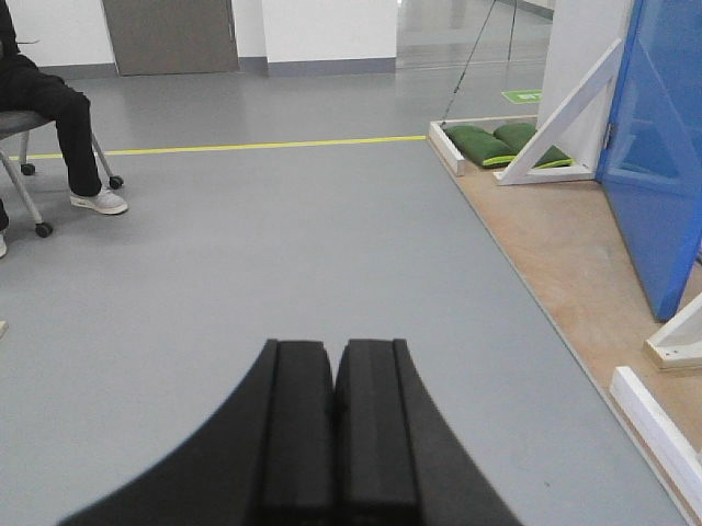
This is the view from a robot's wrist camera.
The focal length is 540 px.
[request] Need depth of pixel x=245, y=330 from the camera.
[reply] 154 centimetres
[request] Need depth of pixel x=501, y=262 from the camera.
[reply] 180 centimetres
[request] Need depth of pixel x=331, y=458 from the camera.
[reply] 10 centimetres
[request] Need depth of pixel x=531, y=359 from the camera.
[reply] 140 centimetres
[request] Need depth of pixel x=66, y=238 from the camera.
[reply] 205 centimetres
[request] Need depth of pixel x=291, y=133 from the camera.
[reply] 301 centimetres
